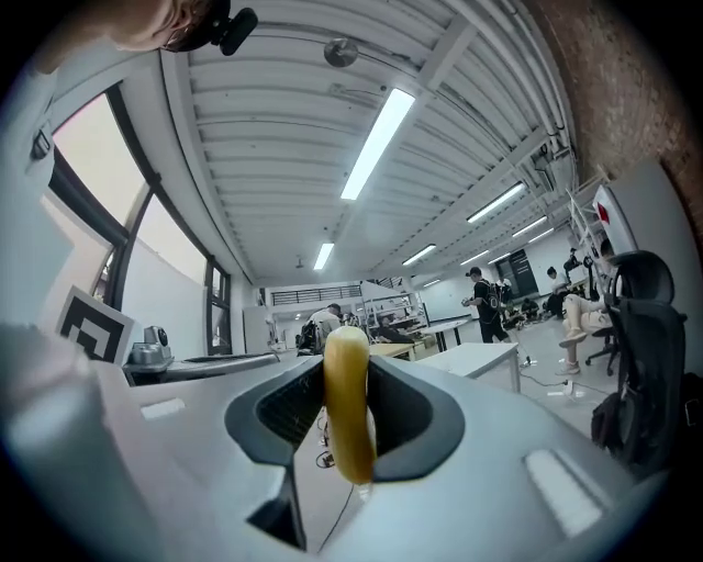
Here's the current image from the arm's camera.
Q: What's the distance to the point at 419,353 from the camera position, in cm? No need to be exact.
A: 363
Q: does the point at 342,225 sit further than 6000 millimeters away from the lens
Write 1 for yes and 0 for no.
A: 0
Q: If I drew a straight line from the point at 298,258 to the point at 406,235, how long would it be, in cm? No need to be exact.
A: 236
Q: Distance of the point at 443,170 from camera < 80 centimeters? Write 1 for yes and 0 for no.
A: 0
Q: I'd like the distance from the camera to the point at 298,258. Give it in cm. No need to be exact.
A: 340
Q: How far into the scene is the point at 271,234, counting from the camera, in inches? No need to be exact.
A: 95
